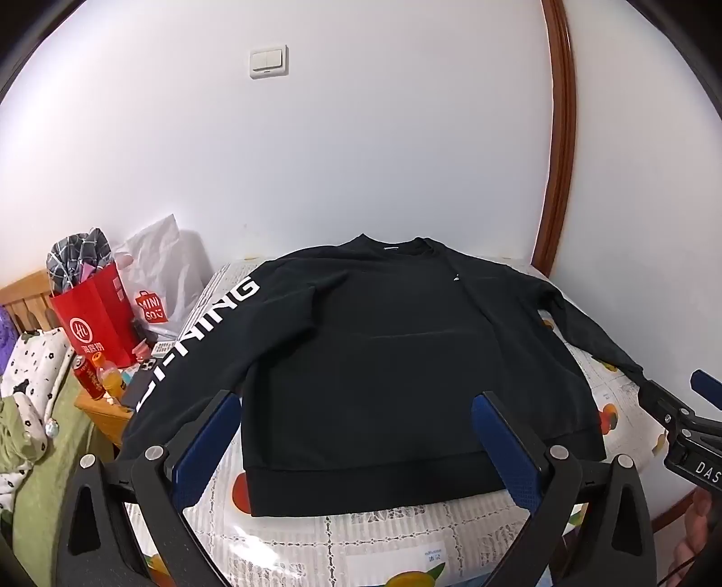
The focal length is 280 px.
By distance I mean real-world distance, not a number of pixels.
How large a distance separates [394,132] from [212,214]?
19.26 inches

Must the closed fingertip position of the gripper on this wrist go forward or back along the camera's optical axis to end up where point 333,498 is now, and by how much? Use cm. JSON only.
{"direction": "forward", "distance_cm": 9.3}

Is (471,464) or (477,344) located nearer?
(471,464)

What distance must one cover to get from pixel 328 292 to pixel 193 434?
0.447 meters

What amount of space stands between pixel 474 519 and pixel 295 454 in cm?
20.3

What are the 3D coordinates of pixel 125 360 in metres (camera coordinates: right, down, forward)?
(-0.624, 0.132, 0.545)

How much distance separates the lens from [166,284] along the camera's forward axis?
22.32 inches

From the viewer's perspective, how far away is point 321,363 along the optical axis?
1.201 feet

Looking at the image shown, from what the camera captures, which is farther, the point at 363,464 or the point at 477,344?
the point at 477,344

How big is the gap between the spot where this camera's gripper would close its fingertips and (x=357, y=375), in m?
0.217

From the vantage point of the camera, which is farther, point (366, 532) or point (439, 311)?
point (439, 311)

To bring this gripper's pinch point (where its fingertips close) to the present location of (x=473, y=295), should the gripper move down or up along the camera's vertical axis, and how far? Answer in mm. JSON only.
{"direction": "up", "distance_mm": 63}

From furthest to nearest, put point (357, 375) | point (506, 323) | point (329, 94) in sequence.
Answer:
1. point (329, 94)
2. point (506, 323)
3. point (357, 375)

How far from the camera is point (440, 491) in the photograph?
0.764ft

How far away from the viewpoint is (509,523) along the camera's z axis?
0.196 m

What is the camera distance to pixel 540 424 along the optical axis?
27.8 centimetres

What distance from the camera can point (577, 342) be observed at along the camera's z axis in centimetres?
39.7

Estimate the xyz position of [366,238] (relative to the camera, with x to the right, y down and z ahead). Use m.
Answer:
(0.025, -0.182, 0.676)

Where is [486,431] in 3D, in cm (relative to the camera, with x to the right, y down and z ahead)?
(5.2, 4.9, 9.5)

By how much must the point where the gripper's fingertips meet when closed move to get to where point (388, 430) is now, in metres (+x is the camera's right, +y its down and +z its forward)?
(0.035, 0.094, 0.149)

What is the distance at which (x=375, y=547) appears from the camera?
191mm

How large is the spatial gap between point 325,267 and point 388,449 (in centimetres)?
41.5

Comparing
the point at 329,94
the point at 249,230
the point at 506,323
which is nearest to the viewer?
the point at 506,323

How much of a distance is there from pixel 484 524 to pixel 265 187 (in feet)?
2.431

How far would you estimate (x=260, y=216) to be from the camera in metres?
0.631

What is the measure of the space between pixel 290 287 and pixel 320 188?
266mm

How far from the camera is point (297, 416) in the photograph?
0.294 m
